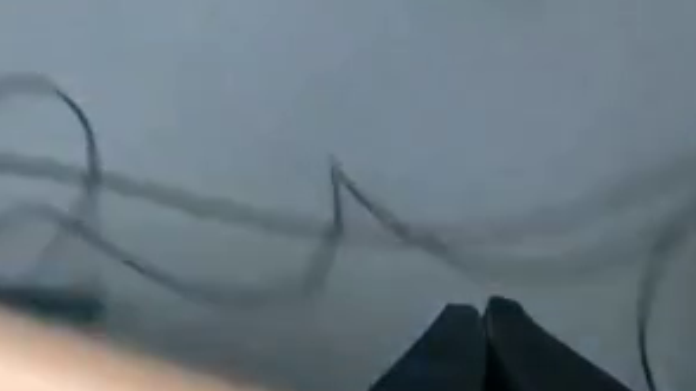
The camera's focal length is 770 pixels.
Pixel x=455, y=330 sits 0.093 metres from the camera.
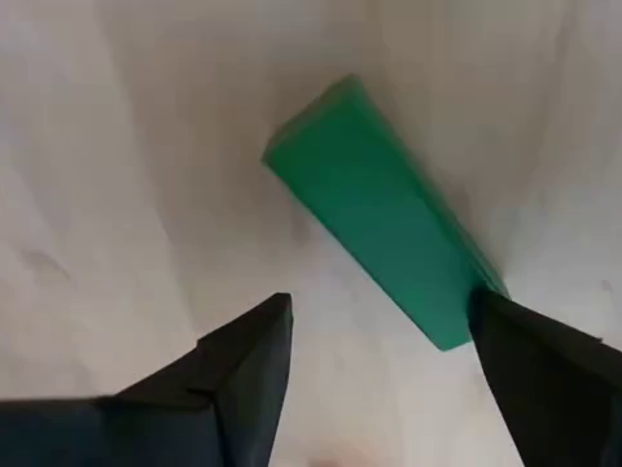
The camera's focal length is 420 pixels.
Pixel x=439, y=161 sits 0.097 metres from the camera.
